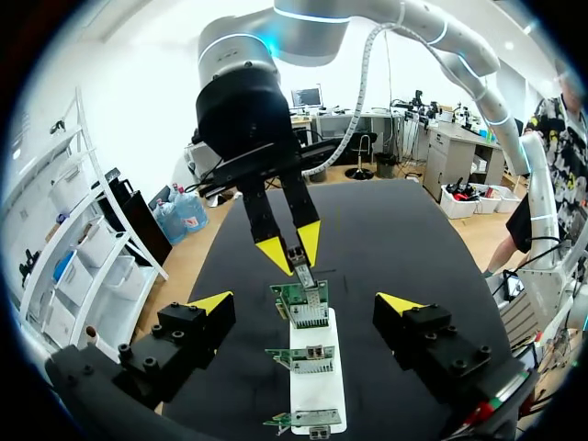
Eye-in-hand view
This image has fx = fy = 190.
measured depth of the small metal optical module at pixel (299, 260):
174 millimeters
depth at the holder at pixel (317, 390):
211 millimeters
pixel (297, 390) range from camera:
215 millimeters
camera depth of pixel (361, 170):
2307 millimeters
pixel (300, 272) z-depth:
179 millimeters
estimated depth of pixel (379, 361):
235 millimeters
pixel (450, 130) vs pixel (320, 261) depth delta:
1004 millimeters
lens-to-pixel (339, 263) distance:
408 millimeters
